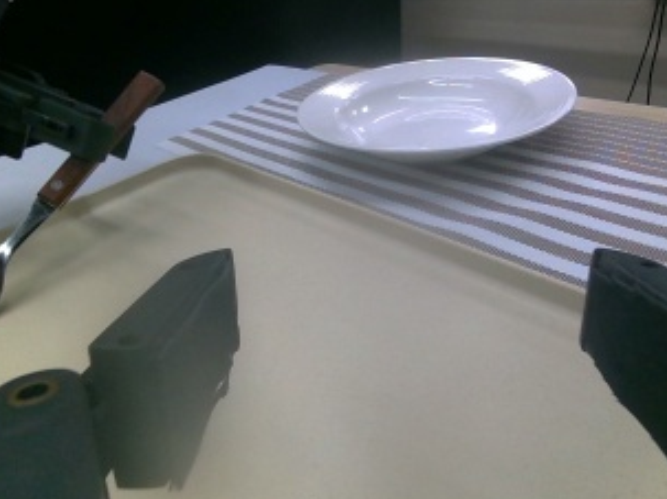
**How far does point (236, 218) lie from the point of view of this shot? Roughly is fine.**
Approximately 32 cm

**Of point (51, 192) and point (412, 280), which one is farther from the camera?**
Point (51, 192)

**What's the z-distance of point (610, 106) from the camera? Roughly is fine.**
Approximately 44 cm

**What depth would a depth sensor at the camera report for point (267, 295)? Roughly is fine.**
Approximately 25 cm

